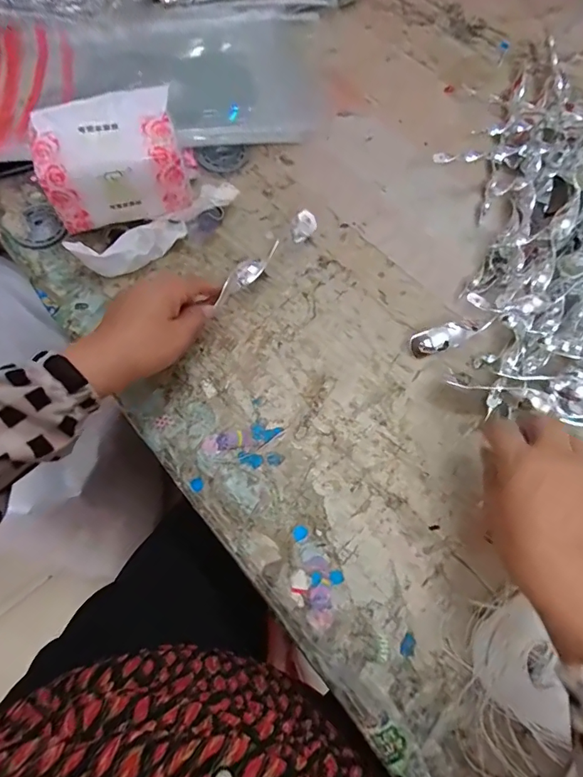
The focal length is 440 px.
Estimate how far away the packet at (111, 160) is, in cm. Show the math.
Opposite edges: (36, 180), (179, 146)
Real size ≈ 14.9 cm
Apparent size = √((179 - 36)² + (180 - 146)²) = 147 px
Depth = focal length × real size / apparent size = 440 × 14.9 / 147 = 44.6 cm
